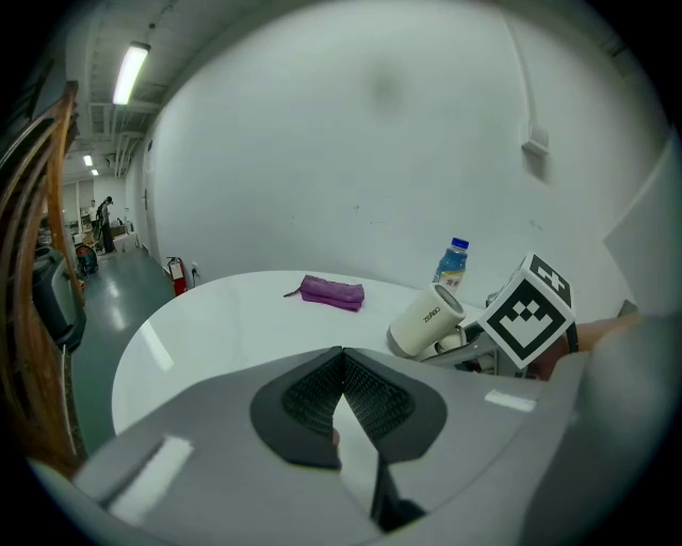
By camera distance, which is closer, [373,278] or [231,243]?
[373,278]

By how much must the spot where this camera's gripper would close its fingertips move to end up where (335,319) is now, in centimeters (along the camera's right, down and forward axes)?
(-2.3, 4.9, 21.9)

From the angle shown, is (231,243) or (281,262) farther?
(231,243)

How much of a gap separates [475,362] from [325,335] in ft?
0.777

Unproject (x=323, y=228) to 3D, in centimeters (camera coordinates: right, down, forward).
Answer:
(-7.0, -15.5, 57.8)

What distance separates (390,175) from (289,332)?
20.03 inches

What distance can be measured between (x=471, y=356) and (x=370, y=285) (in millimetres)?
367

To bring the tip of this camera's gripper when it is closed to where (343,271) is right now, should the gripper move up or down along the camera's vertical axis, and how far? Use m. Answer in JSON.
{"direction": "up", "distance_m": 0.051}

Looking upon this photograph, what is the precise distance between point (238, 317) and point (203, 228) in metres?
1.028

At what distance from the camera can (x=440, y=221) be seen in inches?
17.25

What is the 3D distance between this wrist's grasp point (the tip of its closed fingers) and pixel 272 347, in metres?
0.192

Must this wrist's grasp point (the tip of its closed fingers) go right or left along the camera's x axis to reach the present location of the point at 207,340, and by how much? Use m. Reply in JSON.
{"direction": "left", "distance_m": 0.235}

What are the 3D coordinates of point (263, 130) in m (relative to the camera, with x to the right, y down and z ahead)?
(-0.347, -0.620, 0.533)

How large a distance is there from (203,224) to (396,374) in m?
1.306

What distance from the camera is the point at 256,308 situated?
1.033ft

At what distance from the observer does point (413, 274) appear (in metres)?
0.514

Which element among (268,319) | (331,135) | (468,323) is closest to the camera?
(268,319)

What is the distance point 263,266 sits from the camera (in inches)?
29.30

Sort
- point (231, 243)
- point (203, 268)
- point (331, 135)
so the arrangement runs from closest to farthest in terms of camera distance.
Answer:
1. point (331, 135)
2. point (231, 243)
3. point (203, 268)

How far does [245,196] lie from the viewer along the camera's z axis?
667 millimetres

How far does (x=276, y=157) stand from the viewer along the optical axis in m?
0.553

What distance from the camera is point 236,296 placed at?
334 mm

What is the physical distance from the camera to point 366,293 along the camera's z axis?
0.447 metres

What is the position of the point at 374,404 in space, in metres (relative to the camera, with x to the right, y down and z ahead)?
(0.017, 0.072, 0.071)

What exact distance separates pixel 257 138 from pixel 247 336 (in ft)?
2.662

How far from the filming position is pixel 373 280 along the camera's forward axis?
0.533 metres

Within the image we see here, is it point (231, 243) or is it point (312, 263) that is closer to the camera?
point (312, 263)
